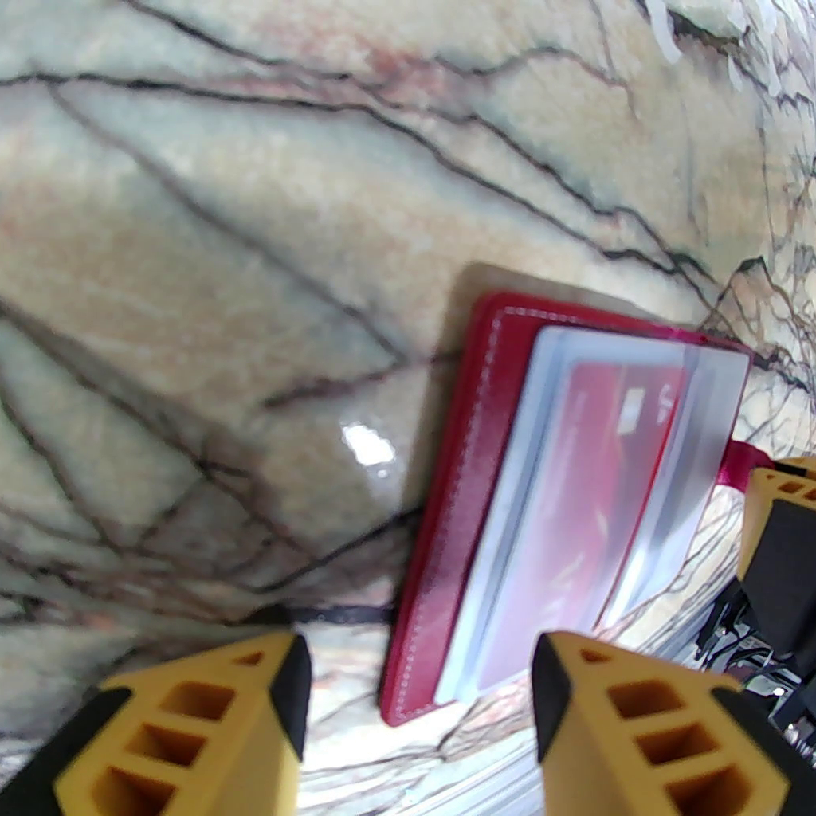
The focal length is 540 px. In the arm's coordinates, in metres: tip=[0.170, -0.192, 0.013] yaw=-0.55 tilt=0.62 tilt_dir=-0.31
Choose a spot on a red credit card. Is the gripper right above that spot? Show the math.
Red credit card: pixel (590, 511)
Spot straight below the gripper: (365, 609)
Error right in the image ≈ 0.059 m
Error up in the image ≈ 0.006 m
Image right, in the arm's axes = (cos(yaw), sin(yaw)) = (cos(-0.55), sin(-0.55)) = (0.853, -0.523)
Image up, in the arm's axes = (-sin(yaw), cos(yaw)) = (0.523, 0.853)
Move = error right * image right + error up * image up = 0.059 * (0.853, -0.523) + 0.006 * (0.523, 0.853) = (0.053, -0.026) m
New position = tip + move = (0.170, -0.192) + (0.053, -0.026) = (0.223, -0.218) m
Length of the move = sqrt(0.053^2 + (-0.026)^2) = 0.059 m
Lined up (within 0.02 m)? 0.059 >= 0.02, so no
